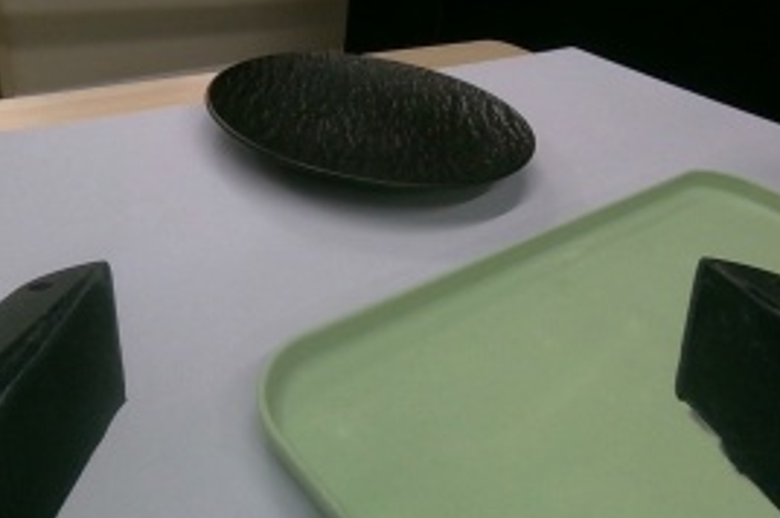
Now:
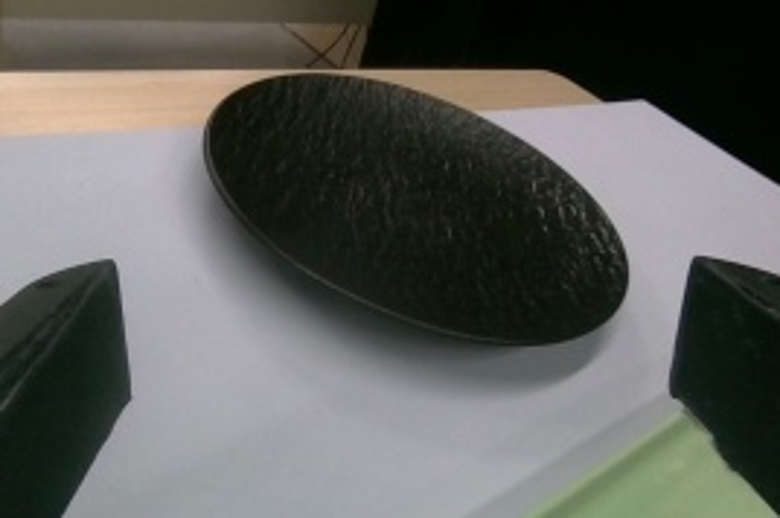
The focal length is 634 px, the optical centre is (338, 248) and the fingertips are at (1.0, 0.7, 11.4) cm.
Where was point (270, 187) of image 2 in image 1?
[259, 126]
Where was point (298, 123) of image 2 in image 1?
[275, 88]
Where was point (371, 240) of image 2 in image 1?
[337, 151]
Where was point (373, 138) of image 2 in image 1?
[335, 92]
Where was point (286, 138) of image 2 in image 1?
[267, 98]
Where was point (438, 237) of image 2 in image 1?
[388, 145]
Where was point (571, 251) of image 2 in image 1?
[493, 142]
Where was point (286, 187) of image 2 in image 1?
[271, 126]
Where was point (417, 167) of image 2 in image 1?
[371, 107]
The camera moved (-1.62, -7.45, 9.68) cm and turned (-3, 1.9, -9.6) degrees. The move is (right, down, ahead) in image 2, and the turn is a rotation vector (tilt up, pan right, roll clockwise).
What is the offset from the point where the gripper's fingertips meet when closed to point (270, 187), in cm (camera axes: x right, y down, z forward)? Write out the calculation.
In image 1: (259, 126)
Lens distortion: small
With the camera's turn undone = (259, 126) rotated by (3, -1.9, 9.6) degrees = (261, 77)
Disparity in y = 77 - 187 = -110 px
Pixels from centre = 77 - 248 = -171 px
Depth = (focal length × move down - pixels from centre × move ahead) / disparity = (634 × (-7.45) - (-171) × 9.68) / (-110) = (-4723.3 - (-1655.28)) / (-110) = -3068.02 / (-110) = 27.9 cm
Right of the camera = (x - centre x) × depth / focal length = (270 - 338) × 27.9 / 634 = -3.0 cm
Down from the camera = (y - centre y) × depth / focal length = (187 - 248) × 27.9 / 634 = -2.7 cm
Offset = (right, down, depth) - fingertips = (-3.0, -2.7, 27.9) - (1.0, 0.7, 11.4) = (-4.0, -3.4, 16.5) cm
Would the fingertips close on that exact spot? no
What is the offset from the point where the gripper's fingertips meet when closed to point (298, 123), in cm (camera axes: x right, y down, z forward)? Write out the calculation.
In image 1: (275, 88)
Lens distortion: small
With the camera's turn undone = (275, 88) rotated by (3, -1.9, 9.6) degrees = (284, 42)
Disparity in y = 42 - 123 = -81 px
Pixels from centre = 42 - 248 = -206 px
Depth = (focal length × move down - pixels from centre × move ahead) / disparity = (634 × (-7.45) - (-206) × 9.68) / (-81) = (-4723.3 - (-1994.08)) / (-81) = -2729.22 / (-81) = 33.7 cm
Right of the camera = (x - centre x) × depth / focal length = (298 - 338) × 33.7 / 634 = -2.1 cm
Down from the camera = (y - centre y) × depth / focal length = (123 - 248) × 33.7 / 634 = -6.6 cm
Offset = (right, down, depth) - fingertips = (-2.1, -6.6, 33.7) - (1.0, 0.7, 11.4) = (-3.1, -7.3, 22.3) cm
Would the fingertips close on that exact spot? no
